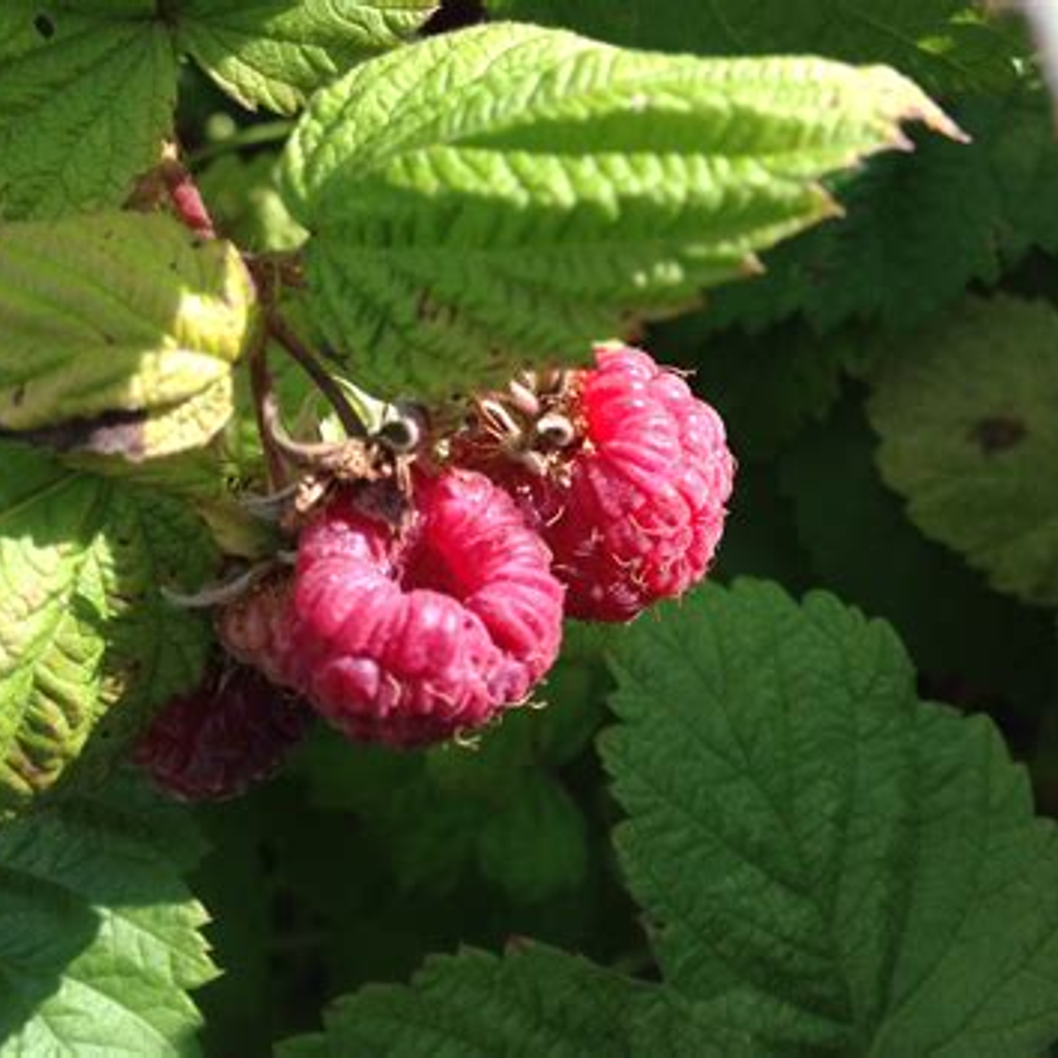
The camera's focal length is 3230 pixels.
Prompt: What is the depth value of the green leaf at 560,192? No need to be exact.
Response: 19cm

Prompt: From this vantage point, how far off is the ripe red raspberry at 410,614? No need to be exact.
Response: 19cm

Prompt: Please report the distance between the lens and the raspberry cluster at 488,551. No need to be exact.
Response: 20cm

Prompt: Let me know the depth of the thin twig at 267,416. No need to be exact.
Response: 20cm

